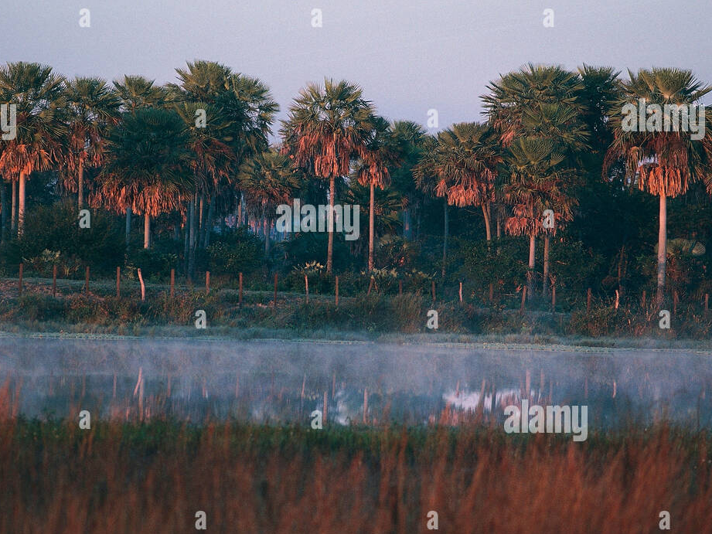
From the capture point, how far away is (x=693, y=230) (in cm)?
4397

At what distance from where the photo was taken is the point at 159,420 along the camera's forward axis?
892 centimetres

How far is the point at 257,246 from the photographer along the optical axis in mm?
47974

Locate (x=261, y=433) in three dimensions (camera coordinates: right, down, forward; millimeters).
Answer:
(-1004, 1773, 8472)

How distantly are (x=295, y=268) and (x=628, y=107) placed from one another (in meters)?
19.1

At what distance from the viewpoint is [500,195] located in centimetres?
4167

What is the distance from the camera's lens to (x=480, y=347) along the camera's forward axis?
24954 mm

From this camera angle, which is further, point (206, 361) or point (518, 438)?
point (206, 361)

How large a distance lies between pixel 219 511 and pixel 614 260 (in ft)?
132

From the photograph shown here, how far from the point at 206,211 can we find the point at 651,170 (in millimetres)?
30691

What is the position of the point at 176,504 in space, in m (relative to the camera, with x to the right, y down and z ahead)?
(-1.28, 1.69, 5.67)

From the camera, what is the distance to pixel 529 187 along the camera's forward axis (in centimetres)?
3940

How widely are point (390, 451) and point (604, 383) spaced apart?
31.4 feet

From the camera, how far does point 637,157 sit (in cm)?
3649

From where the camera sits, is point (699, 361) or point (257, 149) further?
point (257, 149)

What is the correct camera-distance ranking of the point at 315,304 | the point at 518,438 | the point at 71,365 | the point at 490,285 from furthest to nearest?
the point at 490,285
the point at 315,304
the point at 71,365
the point at 518,438

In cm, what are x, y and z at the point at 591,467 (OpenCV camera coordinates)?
(215, 183, 745)

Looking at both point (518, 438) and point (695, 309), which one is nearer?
point (518, 438)

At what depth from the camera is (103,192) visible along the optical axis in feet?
136

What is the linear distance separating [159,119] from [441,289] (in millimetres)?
17175

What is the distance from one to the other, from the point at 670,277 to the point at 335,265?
19.6m

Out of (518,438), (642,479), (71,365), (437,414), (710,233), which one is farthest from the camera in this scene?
(710,233)

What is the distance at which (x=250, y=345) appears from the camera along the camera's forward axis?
2318 centimetres
